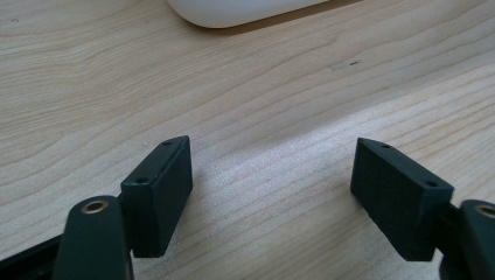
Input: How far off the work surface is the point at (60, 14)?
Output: About 0.0 inches
